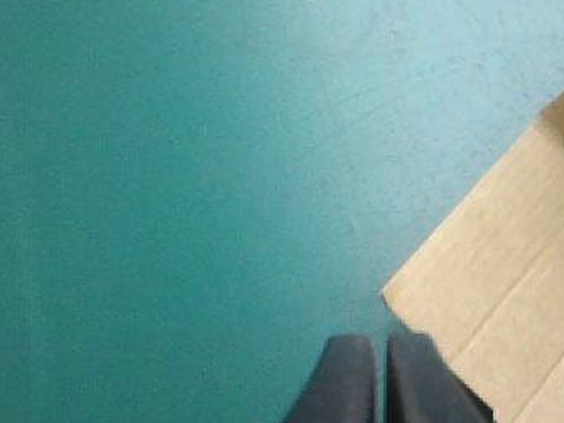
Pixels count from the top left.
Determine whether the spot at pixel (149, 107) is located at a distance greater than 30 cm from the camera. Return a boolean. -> true
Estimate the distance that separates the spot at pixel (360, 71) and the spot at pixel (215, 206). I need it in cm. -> 9.4 cm
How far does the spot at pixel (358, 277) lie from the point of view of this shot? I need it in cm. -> 37.0 cm
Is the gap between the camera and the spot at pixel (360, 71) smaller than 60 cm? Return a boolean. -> true
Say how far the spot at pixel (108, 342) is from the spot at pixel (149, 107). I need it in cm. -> 11.2 cm
